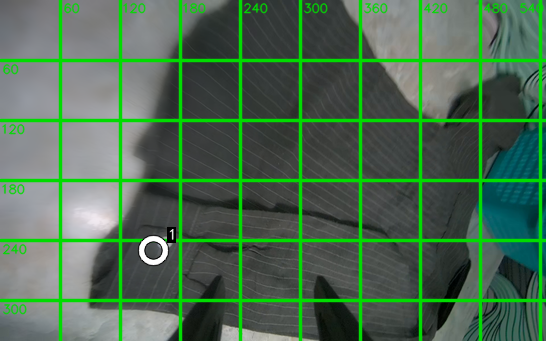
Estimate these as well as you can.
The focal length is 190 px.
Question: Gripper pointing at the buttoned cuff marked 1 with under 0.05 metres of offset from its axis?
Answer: no

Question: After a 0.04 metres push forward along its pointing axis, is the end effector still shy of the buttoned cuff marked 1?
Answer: yes

